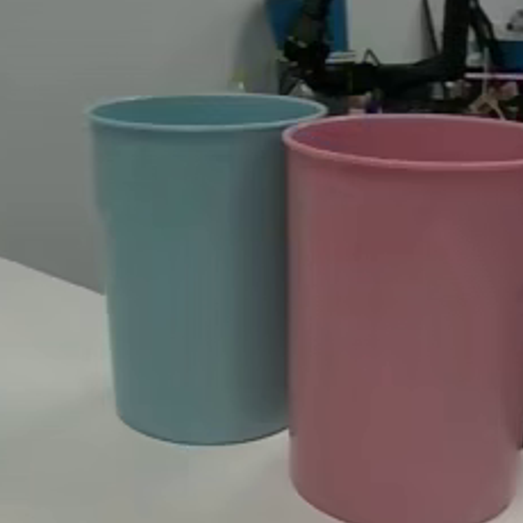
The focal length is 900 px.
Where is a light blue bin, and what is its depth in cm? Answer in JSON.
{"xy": [192, 212], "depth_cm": 56.2}
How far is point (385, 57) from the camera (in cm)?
257.4
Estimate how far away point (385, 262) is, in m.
0.461
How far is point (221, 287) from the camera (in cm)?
58.5
